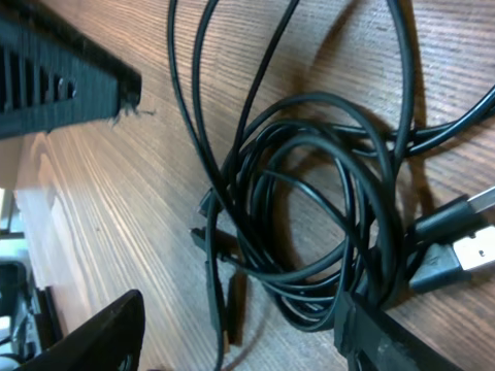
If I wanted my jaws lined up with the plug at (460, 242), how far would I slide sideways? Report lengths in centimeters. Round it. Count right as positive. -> 7
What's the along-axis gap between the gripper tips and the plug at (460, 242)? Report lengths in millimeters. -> 15
